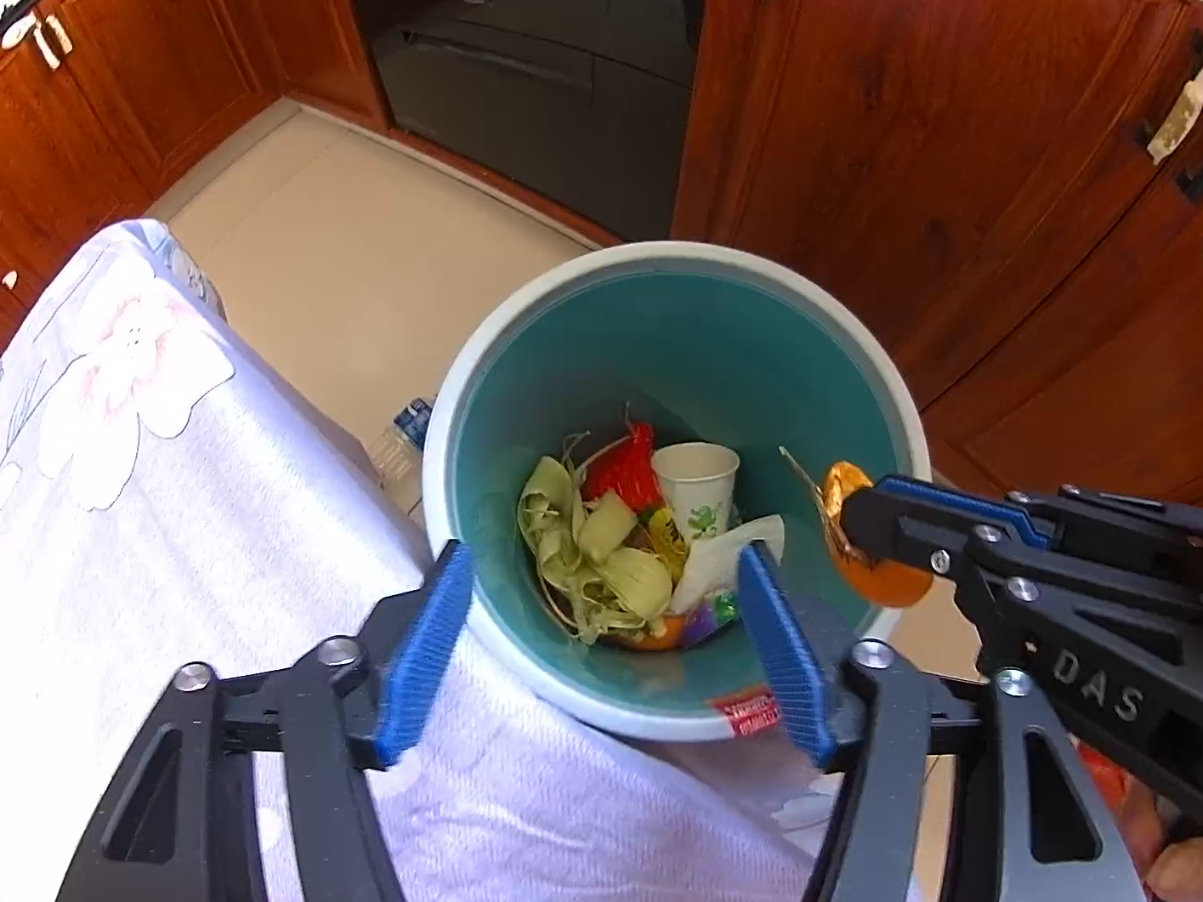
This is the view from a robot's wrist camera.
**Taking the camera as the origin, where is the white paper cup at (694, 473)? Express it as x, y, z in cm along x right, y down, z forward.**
7.0, 3.9, 38.8

